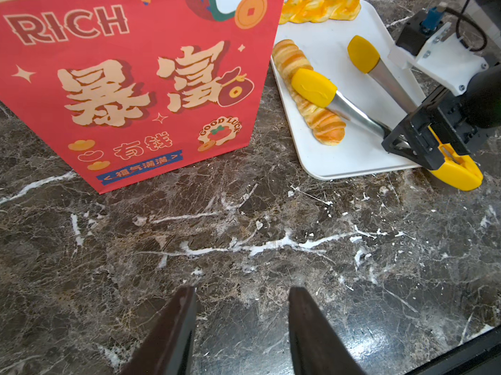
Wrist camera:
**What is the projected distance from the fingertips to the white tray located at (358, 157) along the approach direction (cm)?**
27.1 cm.

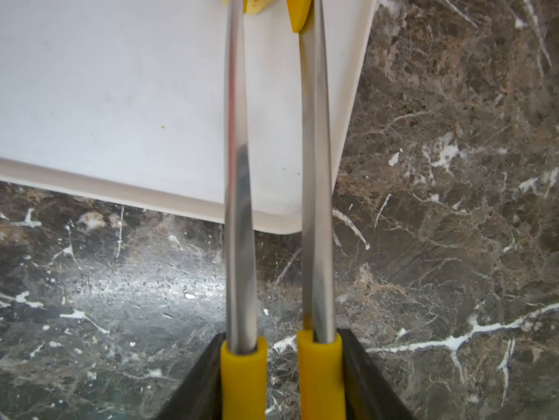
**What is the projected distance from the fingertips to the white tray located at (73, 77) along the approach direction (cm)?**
9.1 cm.

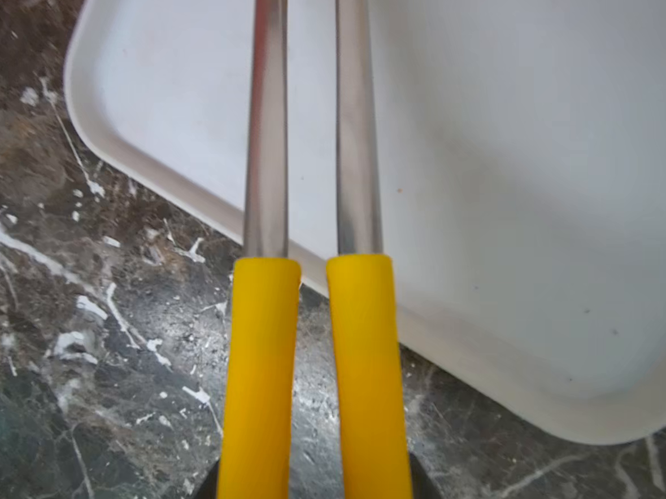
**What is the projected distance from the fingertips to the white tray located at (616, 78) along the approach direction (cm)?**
8.4 cm.

